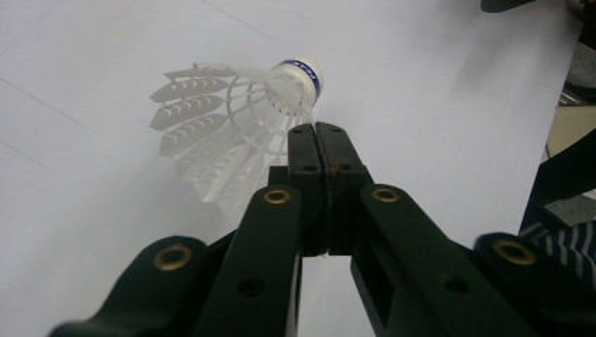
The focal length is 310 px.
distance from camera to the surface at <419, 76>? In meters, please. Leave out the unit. 0.226
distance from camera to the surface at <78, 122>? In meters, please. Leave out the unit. 0.183
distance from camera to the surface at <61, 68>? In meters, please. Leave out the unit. 0.191
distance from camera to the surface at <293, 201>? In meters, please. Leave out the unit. 0.078
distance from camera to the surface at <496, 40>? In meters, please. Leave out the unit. 0.246
